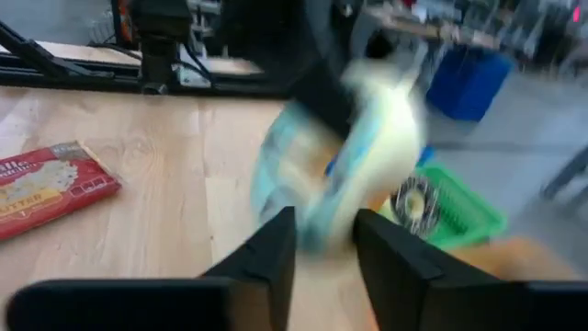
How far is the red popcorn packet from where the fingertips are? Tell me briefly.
Roughly 12.0 inches.
